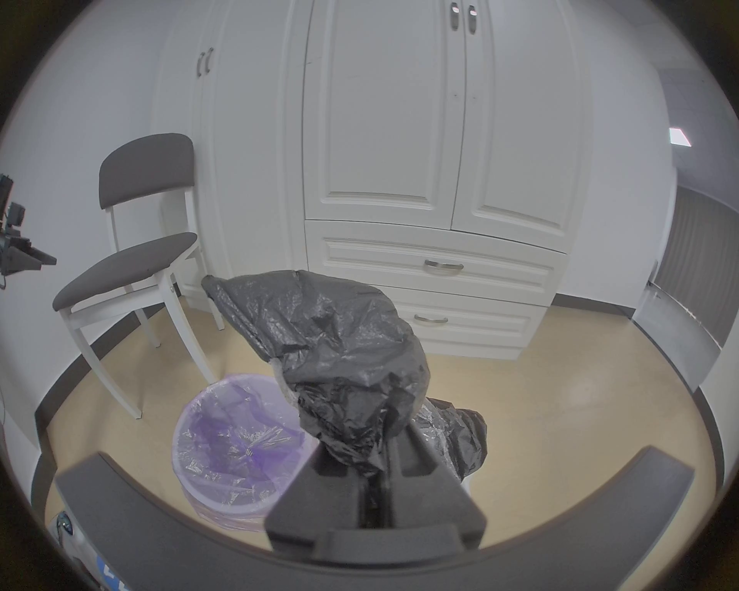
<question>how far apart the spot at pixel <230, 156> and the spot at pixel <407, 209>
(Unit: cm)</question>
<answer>Straight line: 56.3 centimeters.</answer>
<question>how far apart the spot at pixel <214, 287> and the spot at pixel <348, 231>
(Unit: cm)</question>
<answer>Straight line: 50.0 centimeters.</answer>
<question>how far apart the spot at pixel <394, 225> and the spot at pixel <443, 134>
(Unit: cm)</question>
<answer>Straight line: 25.8 centimeters.</answer>
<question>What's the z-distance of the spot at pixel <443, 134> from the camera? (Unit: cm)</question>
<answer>37.3 centimeters, roughly.</answer>
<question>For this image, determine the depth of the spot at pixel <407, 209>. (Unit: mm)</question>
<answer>The spot at pixel <407, 209> sits about 478 millimeters away.</answer>
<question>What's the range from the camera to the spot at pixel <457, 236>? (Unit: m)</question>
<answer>0.486 meters.</answer>
